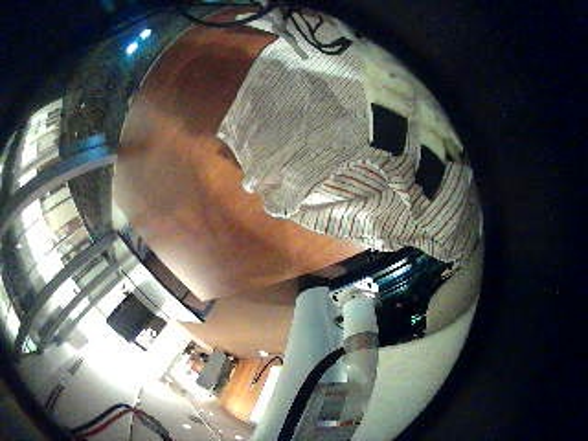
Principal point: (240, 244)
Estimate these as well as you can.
[request] Tell me how far into the scene the spot at pixel (263, 294) sits, measured from the camera.
[reply] 159.2 cm.
[request] The spot at pixel (278, 287) is how far from the camera?
[reply] 142.1 cm.
[request] Please tell me the depth of the spot at pixel (267, 236) as seen from the camera.
[reply] 26.5 cm.
[request] Now find how far the spot at pixel (149, 158) is from the spot at pixel (263, 294).
[reply] 164.3 cm.
[request] please estimate depth for the spot at pixel (149, 158)
[reply] 26.8 cm.
